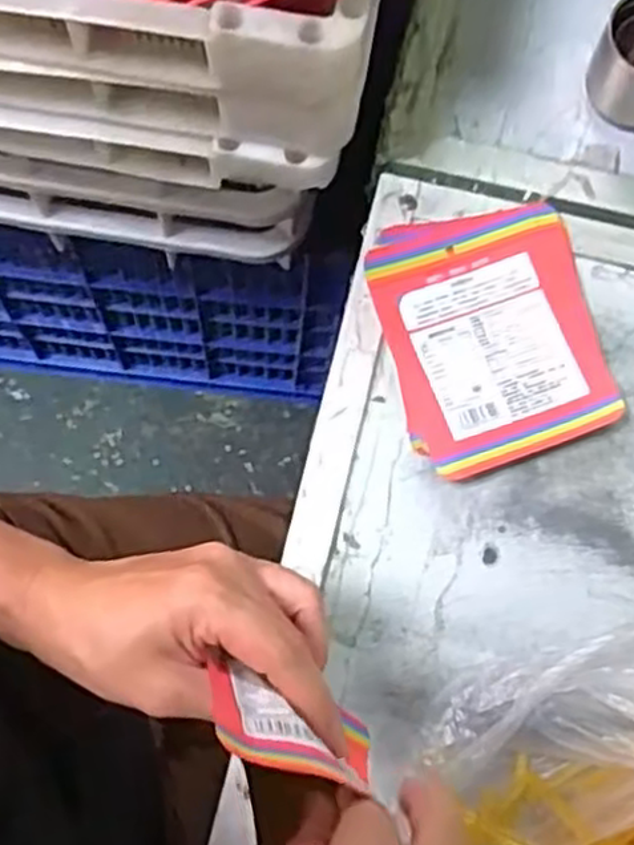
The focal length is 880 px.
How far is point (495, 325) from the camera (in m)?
0.505
